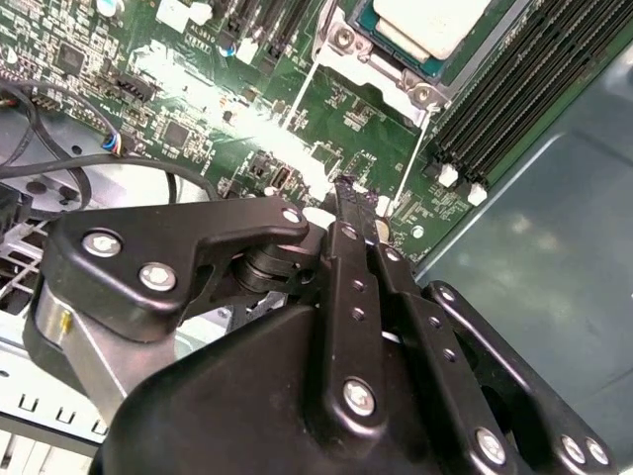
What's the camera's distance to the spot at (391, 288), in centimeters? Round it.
11 cm
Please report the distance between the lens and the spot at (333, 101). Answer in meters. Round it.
0.20 m
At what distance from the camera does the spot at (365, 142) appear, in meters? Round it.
0.21 m
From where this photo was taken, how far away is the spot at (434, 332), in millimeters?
91 mm
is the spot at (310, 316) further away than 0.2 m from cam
no
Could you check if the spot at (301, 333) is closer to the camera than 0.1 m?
yes
